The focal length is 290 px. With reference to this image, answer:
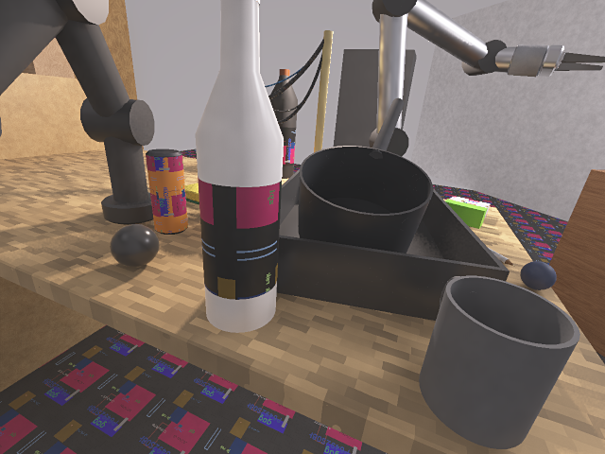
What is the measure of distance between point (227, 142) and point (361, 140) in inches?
106.90

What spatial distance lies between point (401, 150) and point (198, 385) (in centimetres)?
107.1

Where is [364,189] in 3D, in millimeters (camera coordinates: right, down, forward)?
(102, -61, 484)

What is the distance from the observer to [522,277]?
16.32 inches

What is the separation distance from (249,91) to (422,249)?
399mm

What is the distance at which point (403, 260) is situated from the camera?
316 millimetres

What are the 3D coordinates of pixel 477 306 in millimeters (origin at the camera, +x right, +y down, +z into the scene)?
(152, 69, 255)

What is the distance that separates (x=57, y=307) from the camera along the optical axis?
1.136 metres

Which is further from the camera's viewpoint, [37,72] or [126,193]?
[37,72]

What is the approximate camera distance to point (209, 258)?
0.894 ft

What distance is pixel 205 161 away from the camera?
0.780 ft

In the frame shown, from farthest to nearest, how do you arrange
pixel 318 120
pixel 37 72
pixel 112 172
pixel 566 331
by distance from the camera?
pixel 37 72
pixel 318 120
pixel 112 172
pixel 566 331

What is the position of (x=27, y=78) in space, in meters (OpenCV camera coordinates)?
(-0.853, -0.463, 0.913)

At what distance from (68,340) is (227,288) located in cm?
134.6

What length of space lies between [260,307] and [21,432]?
3.825 feet

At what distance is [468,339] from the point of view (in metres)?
0.196

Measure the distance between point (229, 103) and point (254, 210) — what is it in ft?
0.282

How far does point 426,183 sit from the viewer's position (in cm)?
38.2

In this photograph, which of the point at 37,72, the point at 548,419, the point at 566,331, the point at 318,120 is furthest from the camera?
the point at 37,72

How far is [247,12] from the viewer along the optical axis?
215mm

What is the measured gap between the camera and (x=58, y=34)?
375 millimetres
